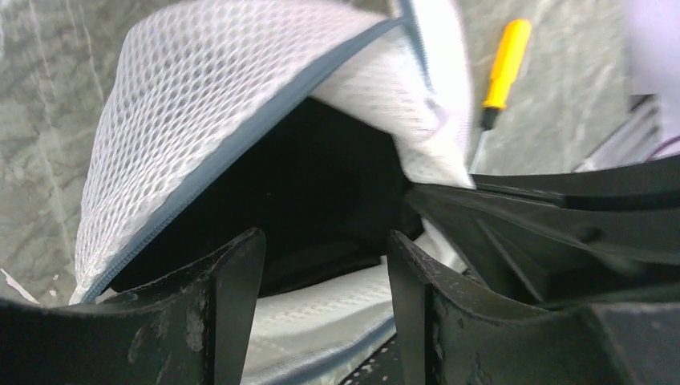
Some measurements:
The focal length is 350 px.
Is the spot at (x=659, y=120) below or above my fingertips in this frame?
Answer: above
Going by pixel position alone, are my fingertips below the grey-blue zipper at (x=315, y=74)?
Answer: yep
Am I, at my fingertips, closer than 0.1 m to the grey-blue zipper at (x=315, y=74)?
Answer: yep
